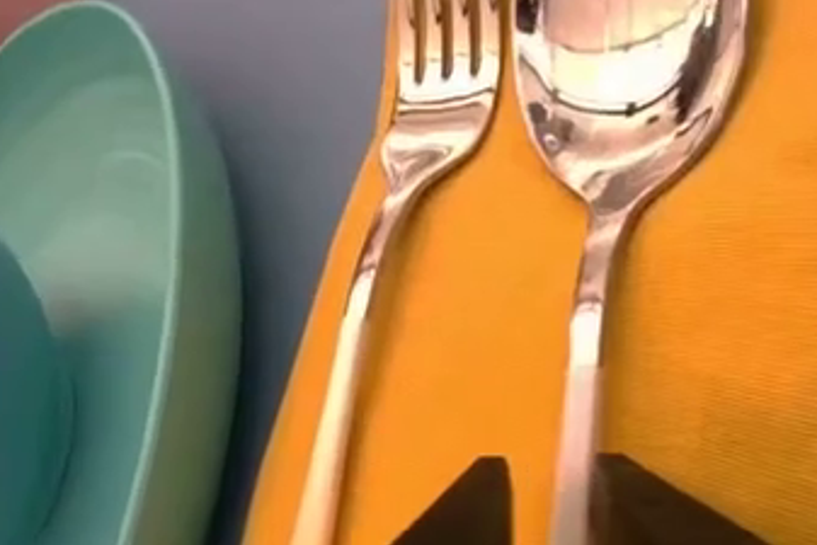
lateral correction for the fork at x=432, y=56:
Left.
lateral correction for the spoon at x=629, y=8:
Right.
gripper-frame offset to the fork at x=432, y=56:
1.9 cm to the left; 5.5 cm up; 6.8 cm forward.
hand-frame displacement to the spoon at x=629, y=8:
1.4 cm to the right; 6.2 cm up; 3.7 cm forward.
